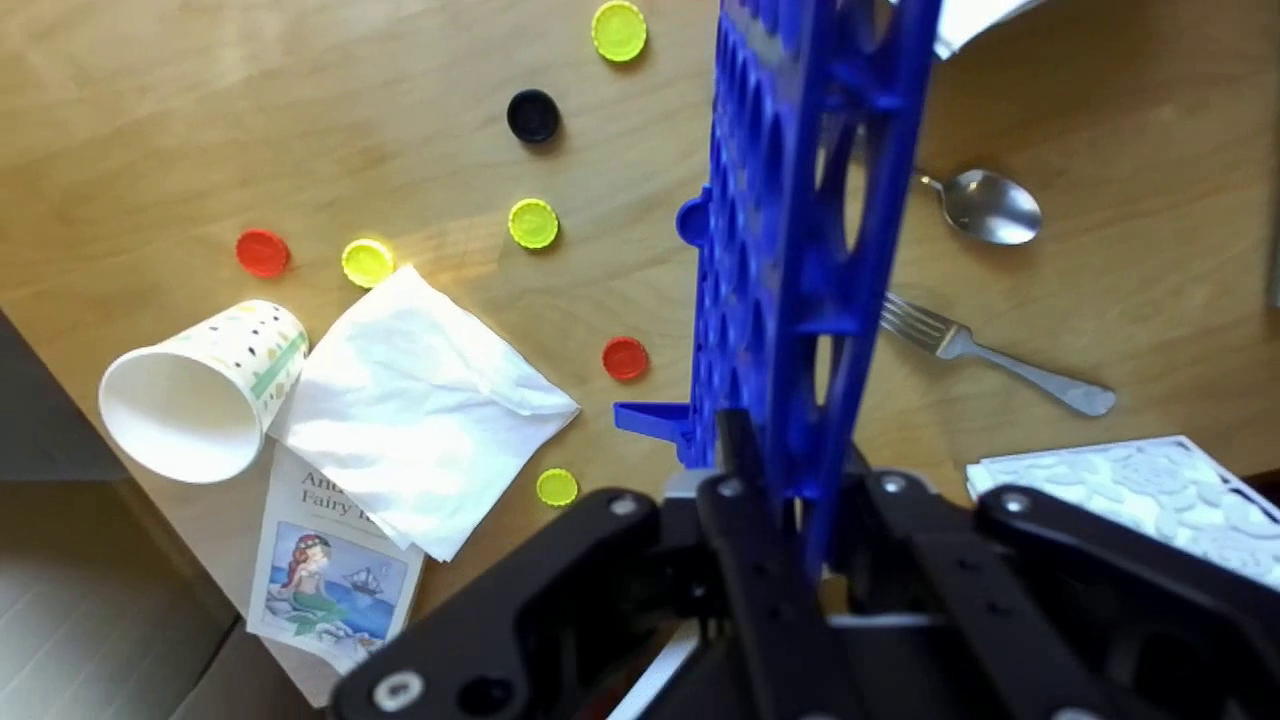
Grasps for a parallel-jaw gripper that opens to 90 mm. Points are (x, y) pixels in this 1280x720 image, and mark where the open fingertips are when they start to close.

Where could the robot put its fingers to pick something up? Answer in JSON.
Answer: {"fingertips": [[958, 245], [1008, 160]]}

